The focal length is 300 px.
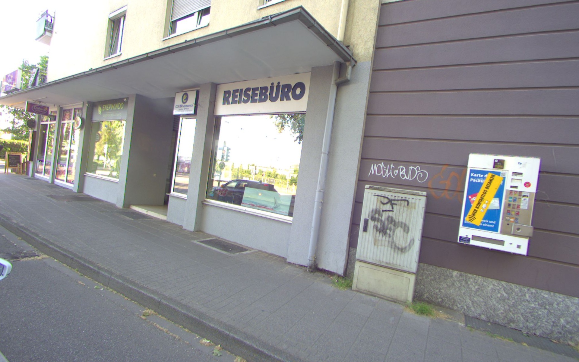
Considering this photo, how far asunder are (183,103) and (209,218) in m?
2.73

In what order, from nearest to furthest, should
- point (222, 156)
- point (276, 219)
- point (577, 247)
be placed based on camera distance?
point (577, 247)
point (276, 219)
point (222, 156)

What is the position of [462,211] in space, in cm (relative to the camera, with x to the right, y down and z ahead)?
(215, 27, 373)

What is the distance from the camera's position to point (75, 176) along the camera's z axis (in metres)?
10.8

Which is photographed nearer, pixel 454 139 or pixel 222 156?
pixel 454 139

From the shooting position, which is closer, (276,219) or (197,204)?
(276,219)

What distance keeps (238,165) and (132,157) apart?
118 inches

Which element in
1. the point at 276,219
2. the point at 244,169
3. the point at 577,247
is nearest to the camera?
the point at 577,247

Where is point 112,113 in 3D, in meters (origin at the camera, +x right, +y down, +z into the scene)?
(-5.71, -2.33, 9.53)

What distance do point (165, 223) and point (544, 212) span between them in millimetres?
6937

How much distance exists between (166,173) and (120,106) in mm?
2444

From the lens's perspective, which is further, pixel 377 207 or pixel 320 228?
pixel 320 228

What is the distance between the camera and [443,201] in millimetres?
3829

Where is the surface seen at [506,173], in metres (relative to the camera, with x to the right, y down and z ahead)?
(2.42, -0.17, 3.34)

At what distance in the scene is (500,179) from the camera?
335 centimetres

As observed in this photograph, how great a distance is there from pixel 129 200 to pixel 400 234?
25.4 ft

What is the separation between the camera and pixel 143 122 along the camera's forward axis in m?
8.68

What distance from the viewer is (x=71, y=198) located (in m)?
9.35

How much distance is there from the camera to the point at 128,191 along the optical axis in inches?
336

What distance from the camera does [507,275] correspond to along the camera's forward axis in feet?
11.4

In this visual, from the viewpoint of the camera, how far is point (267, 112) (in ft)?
18.4

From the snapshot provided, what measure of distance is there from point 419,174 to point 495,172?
86 centimetres

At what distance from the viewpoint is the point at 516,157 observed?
3.47 m
